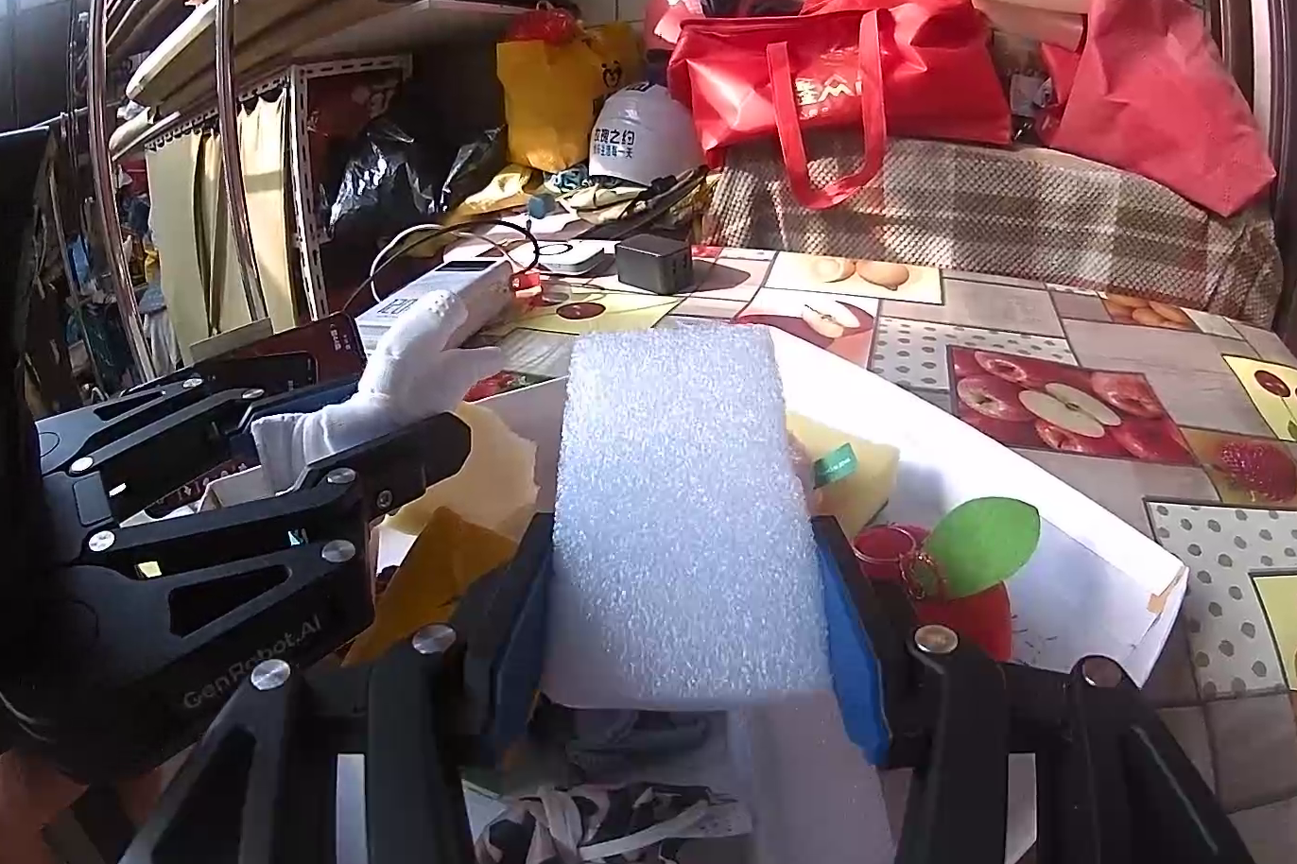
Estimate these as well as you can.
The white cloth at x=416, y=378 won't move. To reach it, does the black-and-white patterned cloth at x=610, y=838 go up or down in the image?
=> up
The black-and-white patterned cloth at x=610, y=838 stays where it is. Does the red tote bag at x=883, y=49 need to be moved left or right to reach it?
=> left
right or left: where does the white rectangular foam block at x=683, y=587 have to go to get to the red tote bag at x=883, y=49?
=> right
